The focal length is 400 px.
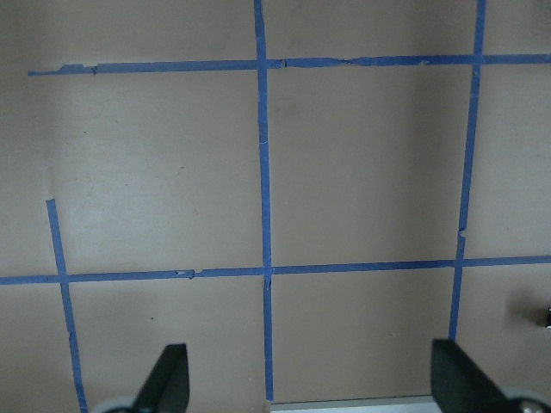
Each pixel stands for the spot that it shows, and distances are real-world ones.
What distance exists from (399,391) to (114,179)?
46.0cm

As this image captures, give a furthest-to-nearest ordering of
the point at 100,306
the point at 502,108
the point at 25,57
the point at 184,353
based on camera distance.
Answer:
the point at 100,306 → the point at 502,108 → the point at 25,57 → the point at 184,353

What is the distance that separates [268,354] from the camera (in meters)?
0.519

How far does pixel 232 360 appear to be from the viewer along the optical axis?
51.9 centimetres

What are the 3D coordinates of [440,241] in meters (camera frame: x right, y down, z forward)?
(0.197, 0.046, 0.492)

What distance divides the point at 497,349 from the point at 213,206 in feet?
1.383

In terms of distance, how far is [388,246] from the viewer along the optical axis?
19.30 inches

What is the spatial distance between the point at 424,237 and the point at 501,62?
0.713ft

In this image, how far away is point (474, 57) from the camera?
0.441m

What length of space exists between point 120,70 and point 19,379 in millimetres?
414

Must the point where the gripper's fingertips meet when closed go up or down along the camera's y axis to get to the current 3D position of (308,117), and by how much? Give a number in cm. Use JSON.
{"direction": "up", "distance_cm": 15.8}

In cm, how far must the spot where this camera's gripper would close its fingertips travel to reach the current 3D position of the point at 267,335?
37.0

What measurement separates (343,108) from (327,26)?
0.292 feet

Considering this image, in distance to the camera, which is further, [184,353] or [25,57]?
[25,57]

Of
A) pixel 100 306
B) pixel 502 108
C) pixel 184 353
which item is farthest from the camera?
pixel 100 306

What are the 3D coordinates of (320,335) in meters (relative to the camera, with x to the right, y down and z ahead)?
(0.052, 0.171, 0.516)

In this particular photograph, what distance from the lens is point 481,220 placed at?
487 millimetres

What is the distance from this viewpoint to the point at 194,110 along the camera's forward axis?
44.2 centimetres

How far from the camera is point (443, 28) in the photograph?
43.3 cm

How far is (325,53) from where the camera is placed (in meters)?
0.434

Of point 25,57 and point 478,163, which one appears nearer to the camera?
point 25,57

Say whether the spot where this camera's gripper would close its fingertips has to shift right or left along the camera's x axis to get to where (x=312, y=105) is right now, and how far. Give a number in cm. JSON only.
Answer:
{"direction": "right", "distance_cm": 2.5}

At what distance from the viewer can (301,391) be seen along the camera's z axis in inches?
21.07

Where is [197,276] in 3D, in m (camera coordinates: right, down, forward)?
(-0.102, 0.089, 0.489)

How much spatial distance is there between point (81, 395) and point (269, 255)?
0.315 metres

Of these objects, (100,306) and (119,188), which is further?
(100,306)

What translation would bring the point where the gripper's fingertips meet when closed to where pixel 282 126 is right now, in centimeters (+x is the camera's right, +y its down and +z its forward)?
(-0.8, -14.7, 29.1)
